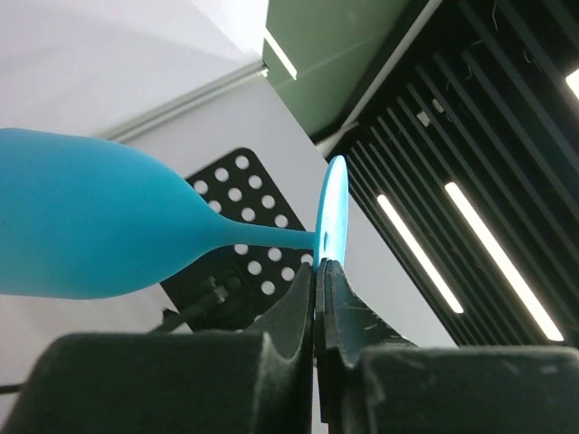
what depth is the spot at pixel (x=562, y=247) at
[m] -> 1.892
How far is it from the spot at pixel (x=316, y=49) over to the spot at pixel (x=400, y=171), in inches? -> 54.3
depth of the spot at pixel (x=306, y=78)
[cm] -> 181.3
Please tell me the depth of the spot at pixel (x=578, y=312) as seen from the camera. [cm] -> 198.2
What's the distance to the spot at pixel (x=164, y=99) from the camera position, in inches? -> 38.2
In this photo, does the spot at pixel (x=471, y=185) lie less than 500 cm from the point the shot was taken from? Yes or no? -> yes
